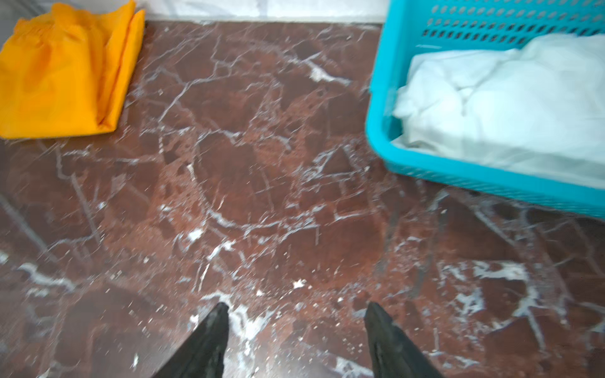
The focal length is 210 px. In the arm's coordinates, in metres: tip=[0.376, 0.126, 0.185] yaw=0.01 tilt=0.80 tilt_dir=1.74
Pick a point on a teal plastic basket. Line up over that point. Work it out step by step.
Teal plastic basket: pixel (427, 25)
Going straight down, the gripper lands at: (316, 282)
Offset right in the picture ≈ 0.169 m
Offset up in the picture ≈ 0.313 m
Picture right, in the arm's axes = (cos(yaw), sin(yaw)) = (cos(0.01), sin(0.01)) = (1.000, 0.010)
Picture up, in the arm's axes = (-sin(yaw), cos(yaw)) = (-0.010, 1.000)
Move = offset right × picture right + offset up × picture up = 0.169 × (1.000, 0.010) + 0.313 × (-0.010, 1.000) = (0.166, 0.315) m
Target = tip + move = (0.376, 0.126) + (0.166, 0.315) = (0.542, 0.441) m
Length of the move = √(0.166² + 0.315²) = 0.356 m
Lined up before the move (within 0.02 m)? 0.356 ≥ 0.02, so no
